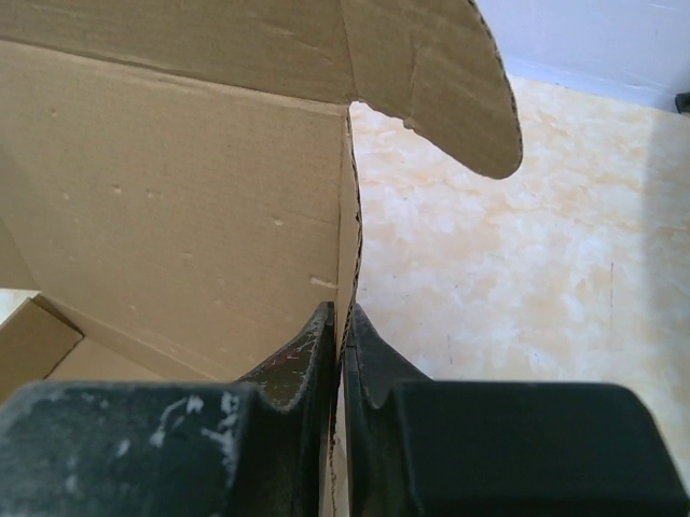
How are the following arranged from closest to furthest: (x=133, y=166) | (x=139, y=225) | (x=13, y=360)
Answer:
(x=133, y=166) < (x=139, y=225) < (x=13, y=360)

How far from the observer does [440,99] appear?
104 millimetres

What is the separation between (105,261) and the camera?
239mm

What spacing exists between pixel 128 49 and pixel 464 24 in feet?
0.369

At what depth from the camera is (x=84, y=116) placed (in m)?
0.171

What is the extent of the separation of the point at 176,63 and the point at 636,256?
389 mm

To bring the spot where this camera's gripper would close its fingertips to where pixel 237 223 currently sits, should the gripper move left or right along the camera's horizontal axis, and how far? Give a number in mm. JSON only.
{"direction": "left", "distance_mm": 38}

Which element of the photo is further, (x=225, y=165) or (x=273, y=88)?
(x=225, y=165)

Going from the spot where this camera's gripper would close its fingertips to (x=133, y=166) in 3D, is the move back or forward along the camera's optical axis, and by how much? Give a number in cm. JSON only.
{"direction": "forward", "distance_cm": 2.6}

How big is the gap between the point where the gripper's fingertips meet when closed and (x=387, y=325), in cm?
20.1

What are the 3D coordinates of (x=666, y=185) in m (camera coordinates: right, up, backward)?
(0.312, 0.074, -0.405)

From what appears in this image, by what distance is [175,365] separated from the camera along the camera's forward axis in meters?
0.284

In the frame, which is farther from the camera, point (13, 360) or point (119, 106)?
point (13, 360)

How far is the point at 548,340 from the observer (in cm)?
32.8

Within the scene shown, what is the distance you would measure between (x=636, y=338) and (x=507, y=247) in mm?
121

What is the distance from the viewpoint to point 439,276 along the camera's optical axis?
0.366m

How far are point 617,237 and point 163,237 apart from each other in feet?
1.233

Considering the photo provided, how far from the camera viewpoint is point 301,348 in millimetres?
100

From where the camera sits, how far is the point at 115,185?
0.622ft

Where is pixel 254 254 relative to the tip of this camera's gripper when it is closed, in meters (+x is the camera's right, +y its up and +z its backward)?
(-0.033, 0.023, -0.023)

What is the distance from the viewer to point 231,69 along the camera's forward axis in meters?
0.128

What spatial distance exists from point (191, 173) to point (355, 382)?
11.3cm

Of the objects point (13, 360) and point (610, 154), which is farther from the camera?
point (610, 154)

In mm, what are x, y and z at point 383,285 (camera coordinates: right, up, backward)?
(33, -21, -365)

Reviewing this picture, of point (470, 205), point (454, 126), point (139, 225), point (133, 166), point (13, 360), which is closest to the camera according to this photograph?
point (454, 126)

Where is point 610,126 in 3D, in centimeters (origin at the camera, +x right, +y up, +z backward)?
(29.0, 14.8, -45.5)

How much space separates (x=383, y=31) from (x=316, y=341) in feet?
0.248
